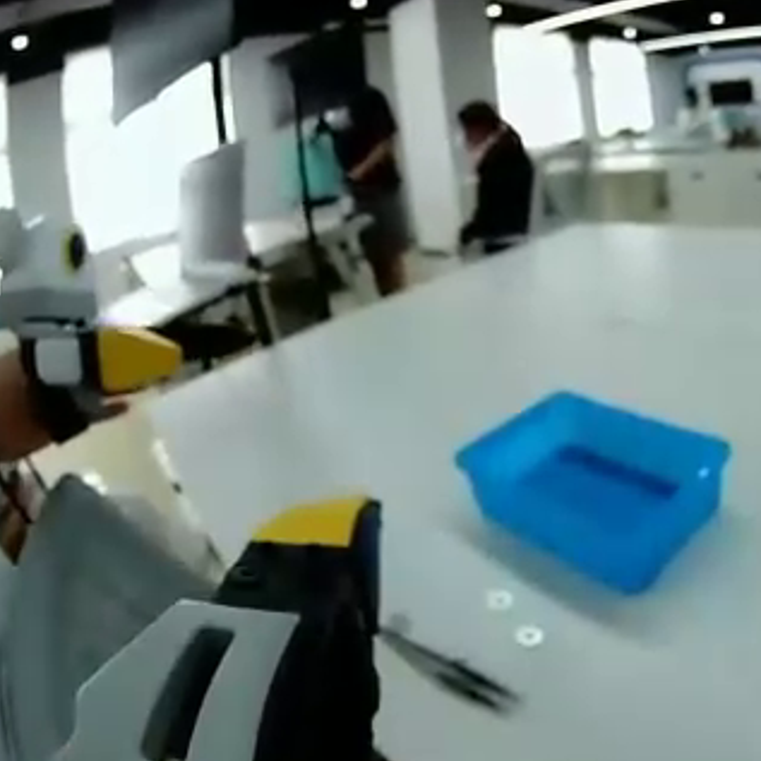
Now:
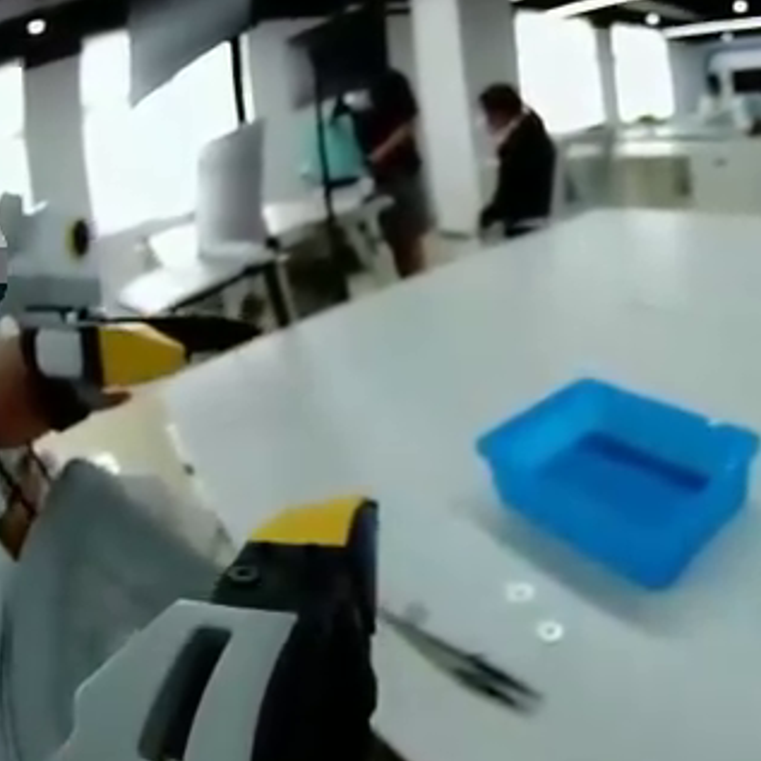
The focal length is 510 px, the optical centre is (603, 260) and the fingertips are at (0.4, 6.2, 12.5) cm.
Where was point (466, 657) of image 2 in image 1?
[448, 662]
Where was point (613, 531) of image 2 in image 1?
[587, 538]
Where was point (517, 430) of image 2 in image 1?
[494, 444]
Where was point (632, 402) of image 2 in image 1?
[606, 414]
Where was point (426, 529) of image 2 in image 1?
[409, 540]
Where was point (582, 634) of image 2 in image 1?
[561, 639]
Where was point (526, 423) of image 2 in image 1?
[503, 437]
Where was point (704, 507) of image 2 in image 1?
[677, 514]
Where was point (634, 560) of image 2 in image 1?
[610, 567]
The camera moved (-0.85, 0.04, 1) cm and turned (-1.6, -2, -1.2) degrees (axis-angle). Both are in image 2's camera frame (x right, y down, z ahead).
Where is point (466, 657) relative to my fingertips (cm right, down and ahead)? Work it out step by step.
Match in image 1: (448, 662)
Lens distortion: too large to triangulate
Depth ≈ 21.3 cm
Right of the camera ≈ -7.7 cm
Down from the camera ≈ 22.2 cm
Offset = (right, down, depth) − fingertips = (-7.7, 22.2, 21.3) − (0.4, 6.2, 12.5) = (-8.1, 16.0, 8.8) cm
Between the fingers? no
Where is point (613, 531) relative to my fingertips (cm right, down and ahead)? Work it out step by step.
Match in image 1: (587, 538)
Lens distortion: too large to triangulate
Depth ≈ 26.4 cm
Right of the camera ≈ 0.5 cm
Down from the camera ≈ 15.6 cm
Offset = (right, down, depth) − fingertips = (0.5, 15.6, 26.4) − (0.4, 6.2, 12.5) = (0.1, 9.4, 13.9) cm
Between the fingers? no
